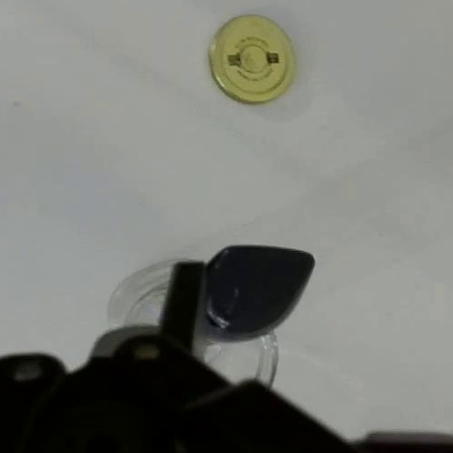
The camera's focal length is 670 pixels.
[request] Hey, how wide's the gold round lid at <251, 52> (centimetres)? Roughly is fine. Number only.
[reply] 7
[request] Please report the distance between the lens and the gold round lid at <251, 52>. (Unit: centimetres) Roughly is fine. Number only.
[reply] 51
